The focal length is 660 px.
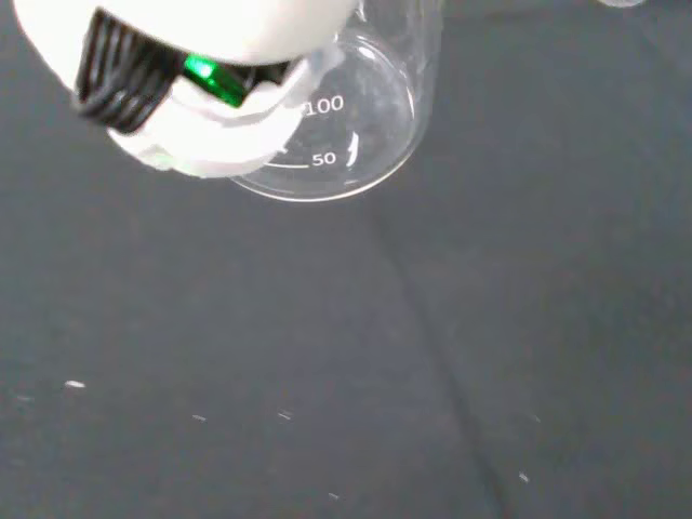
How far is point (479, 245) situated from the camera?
296mm

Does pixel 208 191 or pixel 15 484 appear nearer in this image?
pixel 15 484

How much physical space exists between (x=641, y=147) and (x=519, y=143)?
65 millimetres

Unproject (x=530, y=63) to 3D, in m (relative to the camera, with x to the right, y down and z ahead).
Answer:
(0.107, -0.116, 0.392)

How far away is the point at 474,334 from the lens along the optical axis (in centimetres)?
26.6

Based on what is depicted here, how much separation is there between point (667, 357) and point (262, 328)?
0.162 metres

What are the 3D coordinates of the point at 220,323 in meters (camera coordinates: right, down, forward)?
(-0.051, 0.025, 0.260)

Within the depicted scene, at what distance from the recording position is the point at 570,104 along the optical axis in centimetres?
36.9

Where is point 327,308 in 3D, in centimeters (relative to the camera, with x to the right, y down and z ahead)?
(-0.9, 2.0, 26.8)

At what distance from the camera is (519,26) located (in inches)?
16.40

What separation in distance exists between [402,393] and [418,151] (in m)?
0.138

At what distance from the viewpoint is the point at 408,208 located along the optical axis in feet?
1.011

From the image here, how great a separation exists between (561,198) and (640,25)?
0.603ft

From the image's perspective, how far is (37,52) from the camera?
0.360 m

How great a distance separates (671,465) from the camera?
23.6 centimetres

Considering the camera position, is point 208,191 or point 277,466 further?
point 208,191

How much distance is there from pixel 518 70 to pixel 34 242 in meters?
0.274

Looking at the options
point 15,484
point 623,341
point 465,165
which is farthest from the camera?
point 465,165

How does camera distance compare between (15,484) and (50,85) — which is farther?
(50,85)

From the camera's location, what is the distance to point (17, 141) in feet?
1.036

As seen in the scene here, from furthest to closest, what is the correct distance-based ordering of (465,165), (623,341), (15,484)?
(465,165), (623,341), (15,484)

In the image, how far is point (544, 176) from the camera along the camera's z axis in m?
0.329

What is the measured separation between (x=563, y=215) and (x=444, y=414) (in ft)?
0.407
